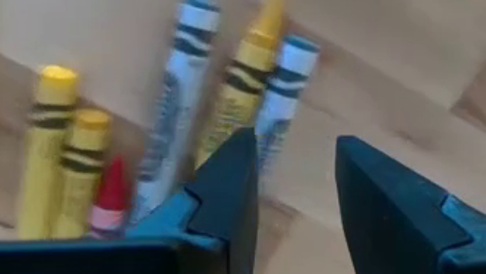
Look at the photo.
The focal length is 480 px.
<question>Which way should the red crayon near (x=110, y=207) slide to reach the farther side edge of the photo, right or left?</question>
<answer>Right</answer>
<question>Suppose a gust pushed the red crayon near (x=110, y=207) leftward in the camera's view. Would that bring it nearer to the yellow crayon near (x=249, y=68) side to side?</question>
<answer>No</answer>
